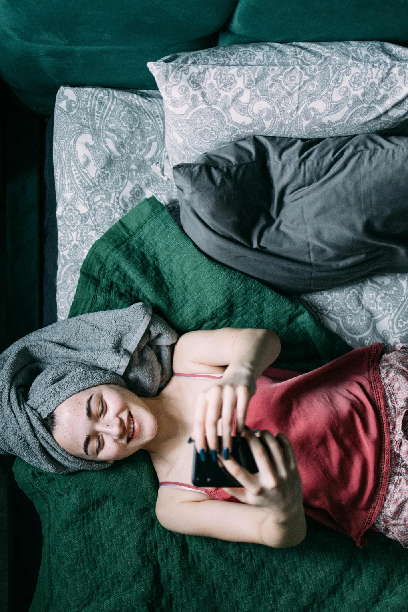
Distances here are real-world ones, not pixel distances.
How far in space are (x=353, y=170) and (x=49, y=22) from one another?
822 mm

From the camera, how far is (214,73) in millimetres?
1361

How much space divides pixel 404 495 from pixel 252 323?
0.55 m

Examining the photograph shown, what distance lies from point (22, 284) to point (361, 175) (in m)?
1.05

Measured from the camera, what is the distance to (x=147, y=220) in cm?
148

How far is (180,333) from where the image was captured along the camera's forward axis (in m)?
1.50

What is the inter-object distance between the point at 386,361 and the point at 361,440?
0.22 m

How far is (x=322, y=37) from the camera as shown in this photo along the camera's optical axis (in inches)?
57.2

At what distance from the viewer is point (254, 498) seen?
111 cm

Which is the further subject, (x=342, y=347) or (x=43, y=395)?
(x=342, y=347)

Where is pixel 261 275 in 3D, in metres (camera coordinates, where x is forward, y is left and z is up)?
(1.47, -0.15, 0.08)

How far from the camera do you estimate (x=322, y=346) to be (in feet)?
4.99

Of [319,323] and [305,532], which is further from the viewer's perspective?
[319,323]

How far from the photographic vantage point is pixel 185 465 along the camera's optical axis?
1399 millimetres

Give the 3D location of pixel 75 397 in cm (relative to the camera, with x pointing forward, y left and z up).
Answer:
(129, 30, -21)

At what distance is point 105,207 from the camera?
1.53 m

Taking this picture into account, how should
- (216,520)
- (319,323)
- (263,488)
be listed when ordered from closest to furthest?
1. (263,488)
2. (216,520)
3. (319,323)

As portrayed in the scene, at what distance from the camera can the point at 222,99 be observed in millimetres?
1363

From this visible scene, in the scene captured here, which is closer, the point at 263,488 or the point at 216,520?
the point at 263,488

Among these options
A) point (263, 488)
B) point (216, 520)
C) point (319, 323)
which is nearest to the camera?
point (263, 488)

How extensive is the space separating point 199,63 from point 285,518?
107cm

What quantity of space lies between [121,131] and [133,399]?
76 cm

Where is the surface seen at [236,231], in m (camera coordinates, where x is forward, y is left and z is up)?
(1.40, -0.08, 0.19)
